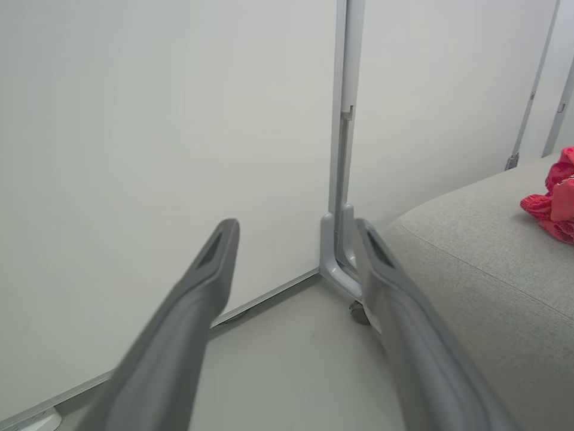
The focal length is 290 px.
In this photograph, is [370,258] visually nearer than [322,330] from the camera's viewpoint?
Yes

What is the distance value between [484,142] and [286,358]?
1141mm

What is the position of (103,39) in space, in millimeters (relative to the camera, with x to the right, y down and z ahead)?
(-249, -238, 392)

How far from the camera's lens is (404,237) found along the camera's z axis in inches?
20.27

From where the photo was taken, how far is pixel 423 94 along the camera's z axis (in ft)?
2.687

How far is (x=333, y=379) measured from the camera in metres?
0.627

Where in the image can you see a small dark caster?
[359, 312]

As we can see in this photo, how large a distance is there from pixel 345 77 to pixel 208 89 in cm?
31.9

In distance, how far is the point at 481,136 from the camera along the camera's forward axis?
112.0cm

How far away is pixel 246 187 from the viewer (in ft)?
1.993

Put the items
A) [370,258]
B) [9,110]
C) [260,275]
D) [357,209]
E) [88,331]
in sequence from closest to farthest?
[370,258]
[9,110]
[88,331]
[260,275]
[357,209]

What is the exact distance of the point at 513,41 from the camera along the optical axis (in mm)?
991

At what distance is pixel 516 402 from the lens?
36.1cm

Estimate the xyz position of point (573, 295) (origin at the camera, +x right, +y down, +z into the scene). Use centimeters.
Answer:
(34.6, 9.8, 32.7)

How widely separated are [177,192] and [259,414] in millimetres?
451

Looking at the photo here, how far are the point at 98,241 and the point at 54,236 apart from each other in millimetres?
60

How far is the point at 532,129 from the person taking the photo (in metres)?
1.305

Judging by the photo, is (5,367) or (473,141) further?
(473,141)
